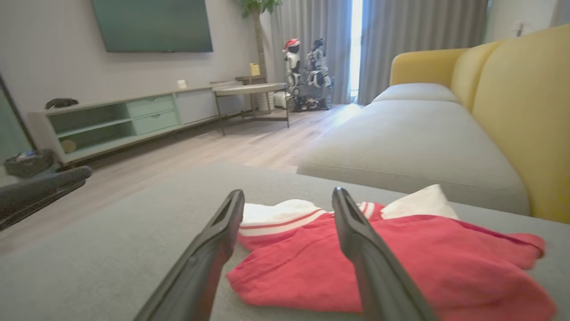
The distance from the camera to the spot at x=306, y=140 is 1981 millimeters.
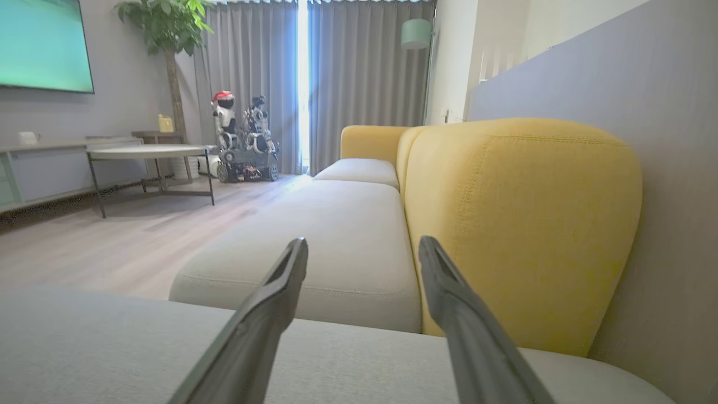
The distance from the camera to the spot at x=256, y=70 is 3473 millimeters.
